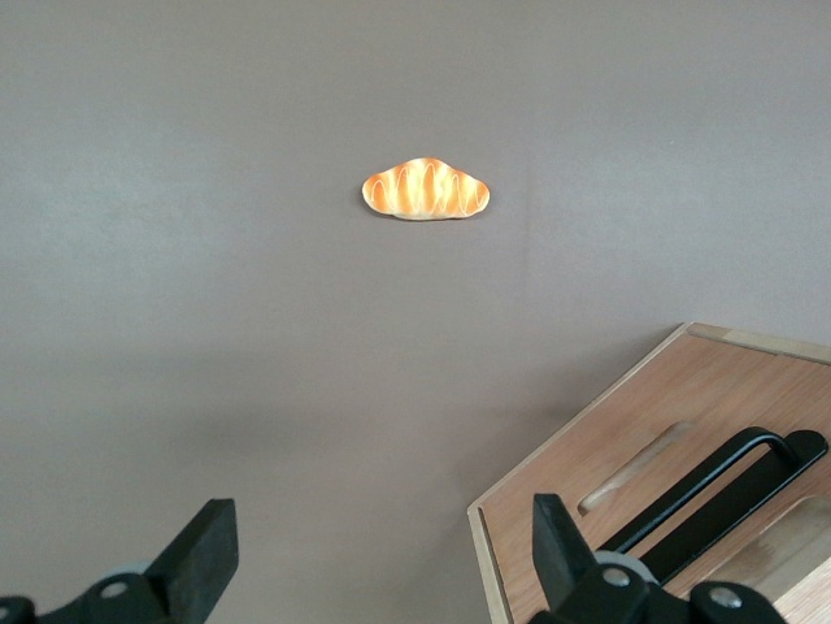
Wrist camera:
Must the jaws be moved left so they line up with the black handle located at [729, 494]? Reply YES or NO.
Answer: NO
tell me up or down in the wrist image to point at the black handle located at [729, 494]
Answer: down
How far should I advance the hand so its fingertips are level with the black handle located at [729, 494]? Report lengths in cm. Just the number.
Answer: 15.1
